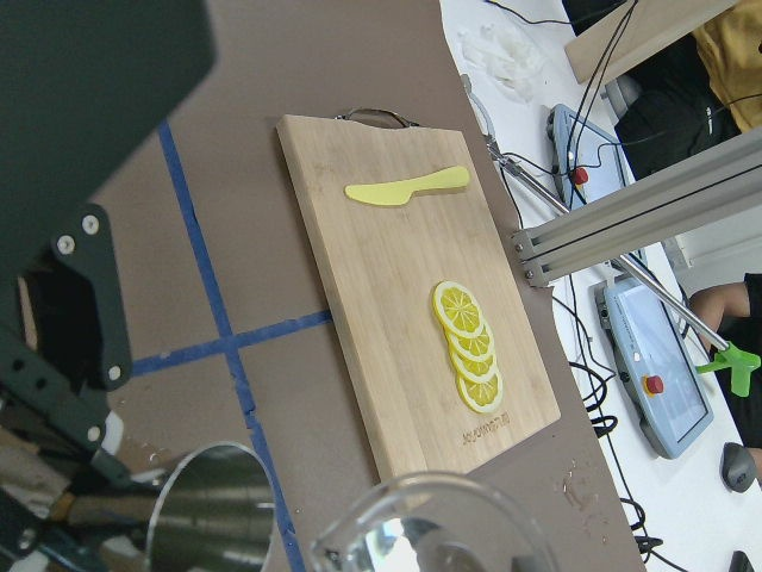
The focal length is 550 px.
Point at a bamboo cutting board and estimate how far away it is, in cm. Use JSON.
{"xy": [382, 256], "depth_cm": 47.9}
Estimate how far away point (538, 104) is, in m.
1.030
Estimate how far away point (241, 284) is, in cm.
40.2
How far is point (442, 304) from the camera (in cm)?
49.9
